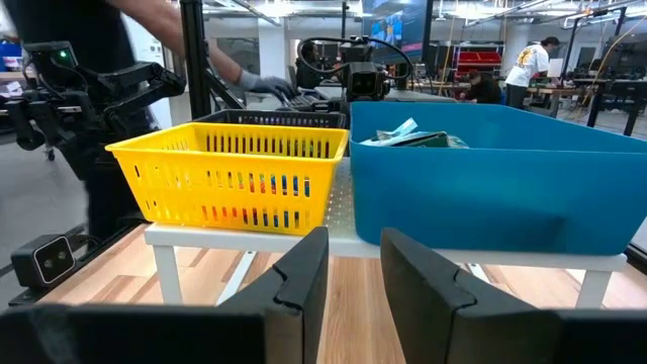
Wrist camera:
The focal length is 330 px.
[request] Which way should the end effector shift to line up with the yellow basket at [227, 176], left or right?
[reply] Left
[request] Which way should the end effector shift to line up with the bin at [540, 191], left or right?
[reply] Right
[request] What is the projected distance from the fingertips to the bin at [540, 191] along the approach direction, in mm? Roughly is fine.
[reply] About 77 mm
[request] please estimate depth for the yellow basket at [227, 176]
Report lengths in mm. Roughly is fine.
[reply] About 210 mm
